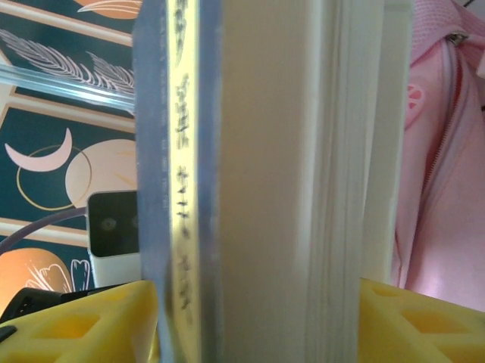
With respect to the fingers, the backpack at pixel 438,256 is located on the right.
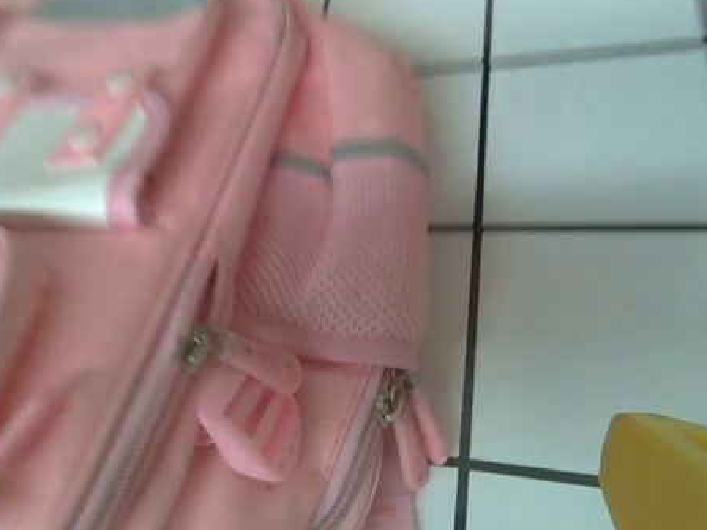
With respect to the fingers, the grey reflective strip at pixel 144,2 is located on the left.
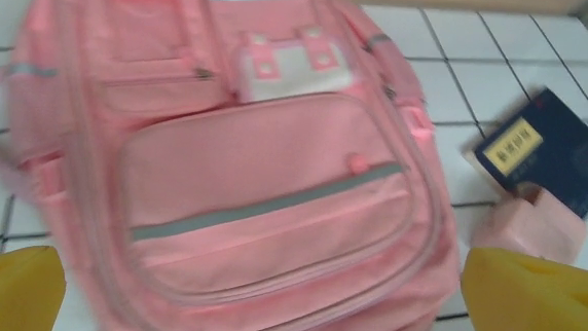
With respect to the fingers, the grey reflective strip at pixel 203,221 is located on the left.
